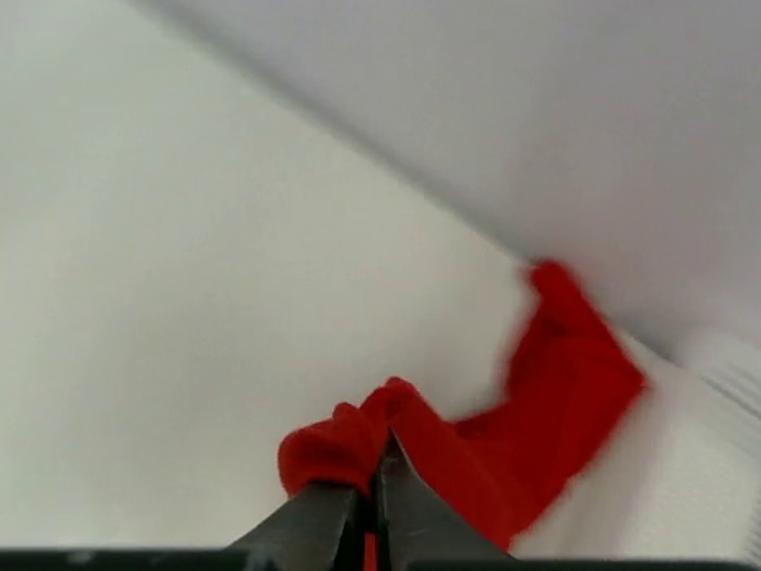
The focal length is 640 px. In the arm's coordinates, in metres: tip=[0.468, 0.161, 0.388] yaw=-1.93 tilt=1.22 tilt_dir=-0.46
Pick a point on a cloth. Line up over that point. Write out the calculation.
Cloth: pixel (552, 413)
Spot straight below the gripper: (255, 531)
Error right in the picture ≈ 0.246 m
Error up in the picture ≈ 0.102 m
Picture right, in the arm's axes = (cos(yaw), sin(yaw)) = (cos(-1.93), sin(-1.93)) = (-0.352, -0.936)
Picture up, in the arm's axes = (-sin(yaw), cos(yaw)) = (0.936, -0.352)
Move = error right * picture right + error up * picture up = 0.246 * (-0.352, -0.936) + 0.102 * (0.936, -0.352) = (0.009, -0.266) m
Target = tip + move = (0.468, 0.161) + (0.009, -0.266) = (0.477, -0.105) m
Distance to move = sqrt(0.009^2 + (-0.266)^2) = 0.266 m
Lined up before moving (within 0.02 m)? 0.266 >= 0.02, so no
